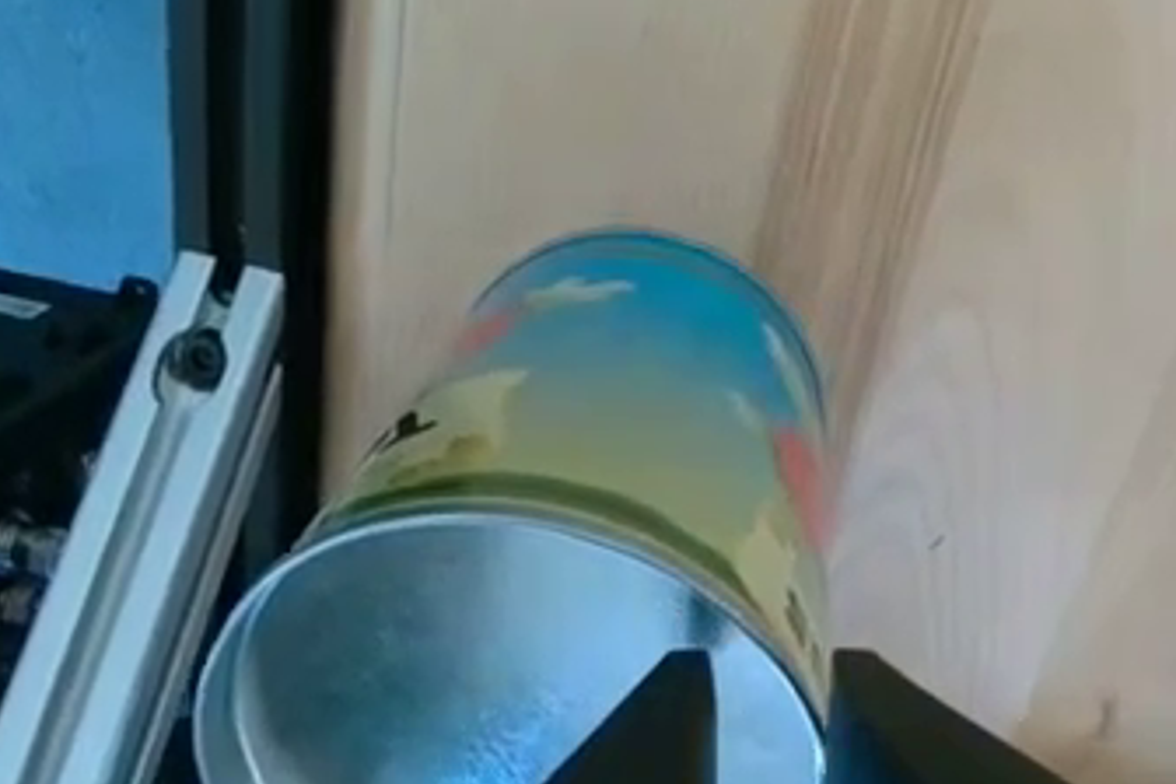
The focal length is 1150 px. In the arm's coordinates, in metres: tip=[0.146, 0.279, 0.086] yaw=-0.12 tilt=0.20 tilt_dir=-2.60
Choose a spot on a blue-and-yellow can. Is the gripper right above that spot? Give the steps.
Blue-and-yellow can: at (579, 481)
Going straight down, the gripper lands at: (798, 680)
Error right in the picture ≈ -0.021 m
Error up in the picture ≈ 0.019 m
Picture right, in the arm's axes = (cos(yaw), sin(yaw)) = (cos(-0.12), sin(-0.12)) = (0.993, -0.120)
Picture up, in the arm's axes = (-sin(yaw), cos(yaw)) = (0.120, 0.993)
Move = error right × picture right + error up × picture up = -0.021 × (0.993, -0.120) + 0.019 × (0.120, 0.993) = (-0.019, 0.021) m
Target = tip + move = (0.146, 0.279) + (-0.019, 0.021) = (0.127, 0.300) m
Distance to move = √((-0.019)² + 0.021²) = 0.028 m
Lined up (within 0.02 m)? 0.028 ≥ 0.02, so no
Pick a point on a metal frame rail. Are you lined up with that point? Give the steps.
Metal frame rail: at (89, 687)
Going straight down, the gripper lands at: (798, 680)
Error right in the picture ≈ -0.113 m
Error up in the picture ≈ -0.042 m
Picture right, in the arm's axes = (cos(yaw), sin(yaw)) = (cos(-0.12), sin(-0.12)) = (0.993, -0.120)
Picture up, in the arm's axes = (-sin(yaw), cos(yaw)) = (0.120, 0.993)
Move = error right × picture right + error up × picture up = -0.113 × (0.993, -0.120) + (-0.042) × (0.120, 0.993) = (-0.117, -0.028) m
Target = tip + move = (0.146, 0.279) + (-0.117, -0.028) = (0.029, 0.251) m
Distance to move = √((-0.117)² + (-0.028)²) = 0.120 m
Lined up (within 0.02 m)? 0.120 ≥ 0.02, so no
